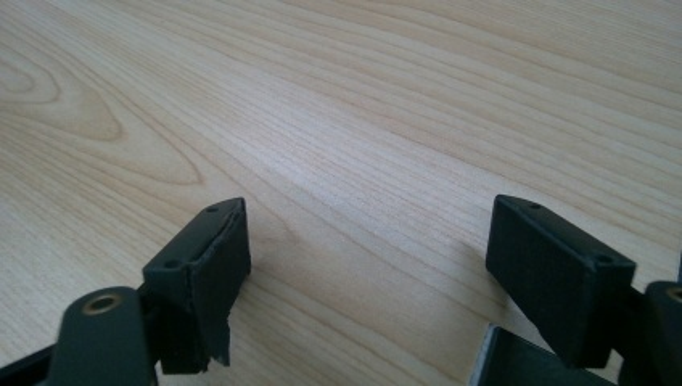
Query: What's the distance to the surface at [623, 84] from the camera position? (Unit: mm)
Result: 145 millimeters
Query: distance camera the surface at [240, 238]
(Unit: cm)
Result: 8.4 centimeters
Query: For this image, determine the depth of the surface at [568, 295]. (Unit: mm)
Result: 65 millimeters
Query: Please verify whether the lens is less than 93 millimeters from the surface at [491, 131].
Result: no
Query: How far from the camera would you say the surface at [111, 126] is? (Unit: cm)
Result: 13.2 centimeters
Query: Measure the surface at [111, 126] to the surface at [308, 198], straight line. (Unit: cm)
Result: 8.1 centimeters
